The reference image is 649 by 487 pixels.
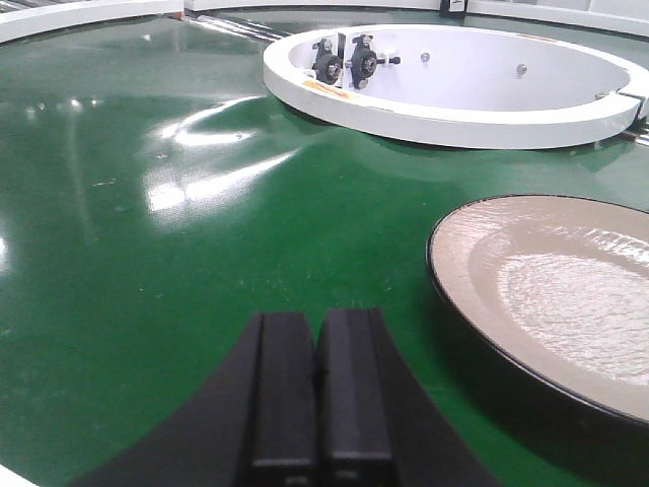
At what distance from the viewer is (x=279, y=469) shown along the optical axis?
7.4 cm

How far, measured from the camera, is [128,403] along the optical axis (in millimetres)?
257

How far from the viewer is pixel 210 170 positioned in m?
0.494

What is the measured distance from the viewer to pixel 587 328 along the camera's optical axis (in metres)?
0.302

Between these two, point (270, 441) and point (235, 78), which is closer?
point (270, 441)

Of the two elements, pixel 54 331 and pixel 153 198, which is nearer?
pixel 54 331

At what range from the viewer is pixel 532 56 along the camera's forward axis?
1.015 metres

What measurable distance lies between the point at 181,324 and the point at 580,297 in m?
0.254

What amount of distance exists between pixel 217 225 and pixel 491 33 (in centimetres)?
87.7

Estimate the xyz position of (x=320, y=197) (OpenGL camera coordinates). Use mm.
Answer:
(5, 23, -459)

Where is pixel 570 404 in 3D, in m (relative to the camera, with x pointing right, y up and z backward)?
(0.115, -0.082, -0.227)

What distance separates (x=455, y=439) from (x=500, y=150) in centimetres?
53.7

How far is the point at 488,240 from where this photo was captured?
36.3 centimetres

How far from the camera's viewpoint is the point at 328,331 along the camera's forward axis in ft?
0.337

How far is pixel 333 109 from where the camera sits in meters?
0.606

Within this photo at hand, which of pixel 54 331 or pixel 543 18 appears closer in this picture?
pixel 54 331

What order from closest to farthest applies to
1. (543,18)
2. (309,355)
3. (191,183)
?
(309,355) < (191,183) < (543,18)

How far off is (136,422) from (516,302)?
0.764 ft

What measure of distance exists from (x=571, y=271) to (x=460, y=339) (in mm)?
102

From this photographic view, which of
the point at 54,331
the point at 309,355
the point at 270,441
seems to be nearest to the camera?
the point at 270,441

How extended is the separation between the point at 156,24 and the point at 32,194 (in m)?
0.793

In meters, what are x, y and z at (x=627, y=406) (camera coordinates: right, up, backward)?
(0.142, -0.084, -0.230)

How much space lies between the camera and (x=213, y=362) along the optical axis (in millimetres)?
284
